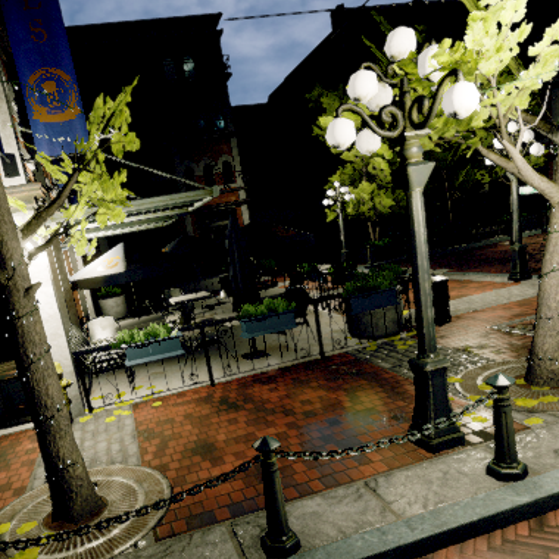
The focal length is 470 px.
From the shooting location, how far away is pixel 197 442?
5407 mm

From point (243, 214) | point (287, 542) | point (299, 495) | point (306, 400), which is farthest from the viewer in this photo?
point (243, 214)

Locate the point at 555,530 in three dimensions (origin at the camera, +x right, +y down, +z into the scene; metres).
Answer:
(1.97, 1.83, 3.47)

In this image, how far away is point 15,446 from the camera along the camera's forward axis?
19.6ft

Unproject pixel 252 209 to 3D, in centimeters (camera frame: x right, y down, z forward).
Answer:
(-171, -382, 2770)

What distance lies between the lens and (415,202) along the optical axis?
442 cm

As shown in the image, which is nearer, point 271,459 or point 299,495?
point 271,459

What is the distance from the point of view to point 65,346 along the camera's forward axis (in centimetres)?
671

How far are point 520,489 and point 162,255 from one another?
7816 mm

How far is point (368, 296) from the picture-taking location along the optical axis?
8.16m

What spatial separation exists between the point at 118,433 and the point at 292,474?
109 inches

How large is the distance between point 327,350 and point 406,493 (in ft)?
15.6

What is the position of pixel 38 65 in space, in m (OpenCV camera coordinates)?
(-3.40, -2.96, 6.65)

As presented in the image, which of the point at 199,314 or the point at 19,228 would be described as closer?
the point at 19,228

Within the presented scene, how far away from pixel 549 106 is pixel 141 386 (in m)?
26.5

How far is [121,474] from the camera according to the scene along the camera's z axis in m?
4.72

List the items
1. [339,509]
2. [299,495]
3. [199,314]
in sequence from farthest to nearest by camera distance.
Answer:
[199,314]
[299,495]
[339,509]

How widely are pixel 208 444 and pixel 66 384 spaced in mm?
2600

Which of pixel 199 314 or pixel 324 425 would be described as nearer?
pixel 324 425

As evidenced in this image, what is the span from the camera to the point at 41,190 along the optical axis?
656 cm

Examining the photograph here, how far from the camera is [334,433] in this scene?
522cm

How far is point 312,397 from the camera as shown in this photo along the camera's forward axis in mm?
6392

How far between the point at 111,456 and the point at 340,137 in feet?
13.9
